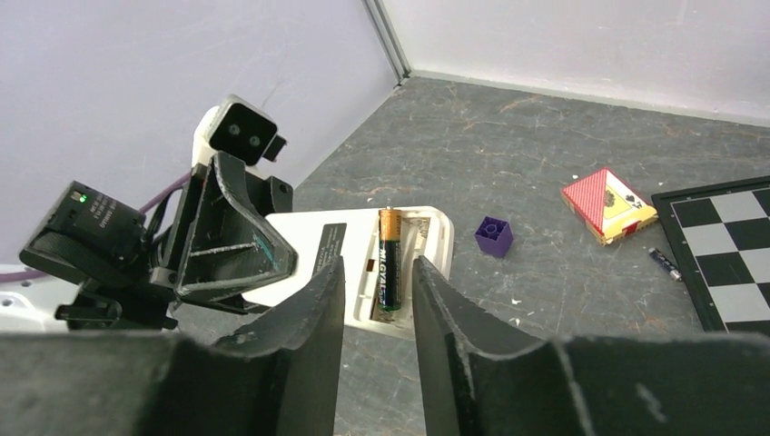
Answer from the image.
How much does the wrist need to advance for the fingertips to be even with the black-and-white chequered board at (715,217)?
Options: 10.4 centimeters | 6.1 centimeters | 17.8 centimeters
17.8 centimeters

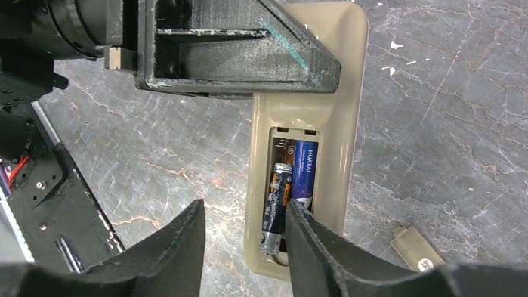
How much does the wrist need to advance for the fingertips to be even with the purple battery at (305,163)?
1.2 centimeters

